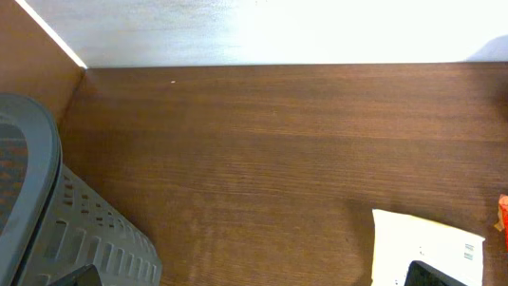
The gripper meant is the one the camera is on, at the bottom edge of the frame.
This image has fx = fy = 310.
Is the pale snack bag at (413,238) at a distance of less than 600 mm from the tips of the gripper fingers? Yes.
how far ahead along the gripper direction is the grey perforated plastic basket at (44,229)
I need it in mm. 69
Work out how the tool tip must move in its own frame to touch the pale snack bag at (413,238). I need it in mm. right 181 / down 151 / forward 210
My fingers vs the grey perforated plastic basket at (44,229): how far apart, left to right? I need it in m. left 0.119
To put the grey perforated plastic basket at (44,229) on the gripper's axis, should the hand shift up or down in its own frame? down
